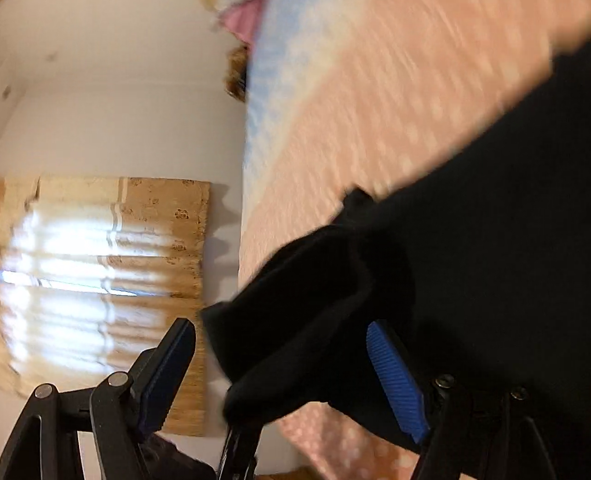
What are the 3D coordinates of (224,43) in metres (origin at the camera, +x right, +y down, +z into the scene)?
(-0.437, -1.282, 1.467)

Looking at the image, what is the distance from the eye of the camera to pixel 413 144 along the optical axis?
0.480ft

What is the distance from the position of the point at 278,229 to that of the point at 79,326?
1472 millimetres

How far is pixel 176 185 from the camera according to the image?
1.527 meters

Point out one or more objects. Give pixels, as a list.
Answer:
- side window curtain (92,279)

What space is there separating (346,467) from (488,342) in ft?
0.528

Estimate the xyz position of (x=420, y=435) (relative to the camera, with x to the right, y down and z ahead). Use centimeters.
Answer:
(3.5, 5.2, 5.8)

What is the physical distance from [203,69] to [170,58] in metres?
0.255

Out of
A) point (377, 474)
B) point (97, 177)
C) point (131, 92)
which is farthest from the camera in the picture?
point (131, 92)

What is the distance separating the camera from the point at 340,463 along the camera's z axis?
17.7 centimetres

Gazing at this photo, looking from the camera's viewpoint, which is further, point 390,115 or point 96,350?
point 96,350

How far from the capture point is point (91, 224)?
130.6 centimetres

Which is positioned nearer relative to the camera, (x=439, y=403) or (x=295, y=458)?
(x=439, y=403)

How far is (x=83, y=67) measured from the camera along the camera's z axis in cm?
139.0

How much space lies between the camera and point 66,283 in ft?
3.930

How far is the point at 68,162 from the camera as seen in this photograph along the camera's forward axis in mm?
1342

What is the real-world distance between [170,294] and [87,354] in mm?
638

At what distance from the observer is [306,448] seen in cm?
23.7
